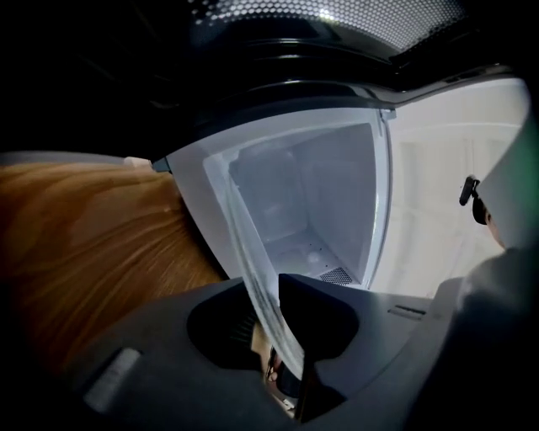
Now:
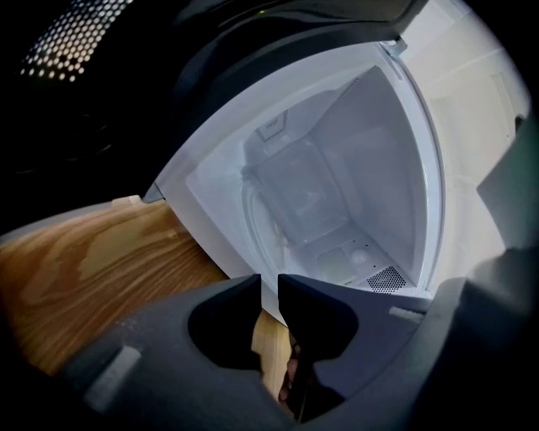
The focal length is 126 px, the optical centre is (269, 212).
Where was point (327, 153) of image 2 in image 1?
[302, 167]
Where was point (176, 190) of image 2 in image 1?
[189, 167]
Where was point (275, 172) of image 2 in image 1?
[254, 172]
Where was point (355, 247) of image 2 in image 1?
[311, 250]
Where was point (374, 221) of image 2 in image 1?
[330, 230]
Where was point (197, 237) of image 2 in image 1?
[196, 217]
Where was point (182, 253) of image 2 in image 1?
[175, 231]
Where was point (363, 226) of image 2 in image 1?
[319, 233]
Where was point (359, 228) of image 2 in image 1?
[315, 235]
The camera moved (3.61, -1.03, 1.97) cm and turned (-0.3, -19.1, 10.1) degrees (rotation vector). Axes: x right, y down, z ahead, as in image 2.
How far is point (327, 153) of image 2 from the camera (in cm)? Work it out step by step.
Match in image 1: (302, 167)
Lens distortion: too large to triangulate
Estimated depth ≈ 26.6 cm
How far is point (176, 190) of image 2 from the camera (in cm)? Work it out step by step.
Match in image 1: (189, 167)
Lens distortion: too large to triangulate
Estimated depth ≈ 8.5 cm
